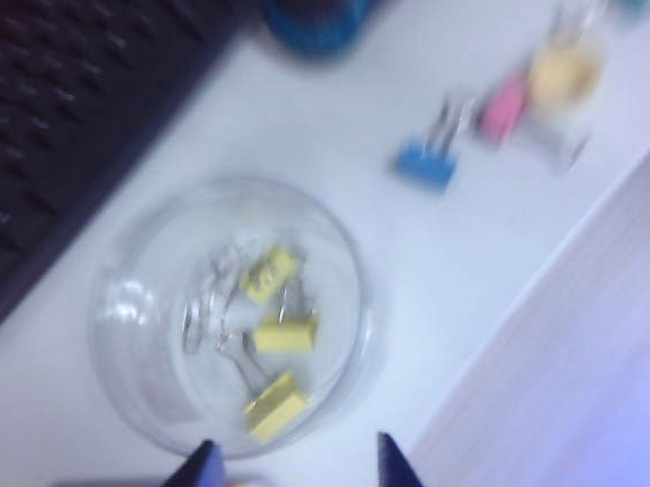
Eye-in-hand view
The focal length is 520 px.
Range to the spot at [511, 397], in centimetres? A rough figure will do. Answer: 27cm
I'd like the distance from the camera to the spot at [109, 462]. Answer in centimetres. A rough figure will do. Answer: 24cm
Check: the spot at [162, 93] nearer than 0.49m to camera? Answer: yep
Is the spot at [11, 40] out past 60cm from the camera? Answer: nope
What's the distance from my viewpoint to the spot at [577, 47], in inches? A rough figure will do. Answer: 10in
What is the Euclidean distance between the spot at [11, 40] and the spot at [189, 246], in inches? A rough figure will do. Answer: 6in
